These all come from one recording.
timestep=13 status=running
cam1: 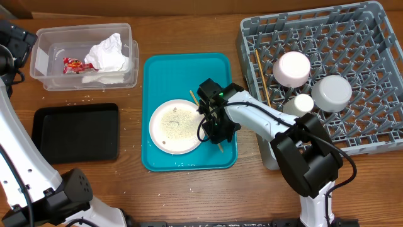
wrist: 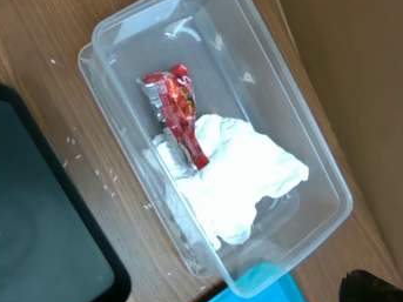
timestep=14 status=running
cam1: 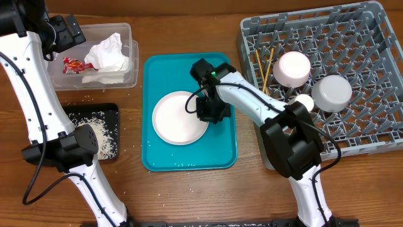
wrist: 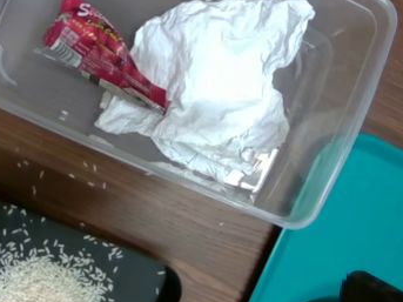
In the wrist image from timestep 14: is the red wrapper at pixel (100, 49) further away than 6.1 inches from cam yep
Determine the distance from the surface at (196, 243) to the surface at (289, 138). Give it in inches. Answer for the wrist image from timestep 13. Close to 6.9 inches.
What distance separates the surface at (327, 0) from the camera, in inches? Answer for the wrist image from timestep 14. About 12.4 inches from the camera.
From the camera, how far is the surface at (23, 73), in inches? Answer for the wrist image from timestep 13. I'd say 16.4 inches.
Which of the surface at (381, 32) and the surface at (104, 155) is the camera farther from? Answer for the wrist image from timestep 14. The farther one is the surface at (104, 155).
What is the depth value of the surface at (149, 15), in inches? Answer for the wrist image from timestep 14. I'd estimate 14.2 inches.
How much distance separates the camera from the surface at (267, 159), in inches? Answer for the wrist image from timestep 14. 15.0 inches or so.
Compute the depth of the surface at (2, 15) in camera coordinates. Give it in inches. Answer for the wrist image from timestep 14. Its depth is about 13.2 inches.
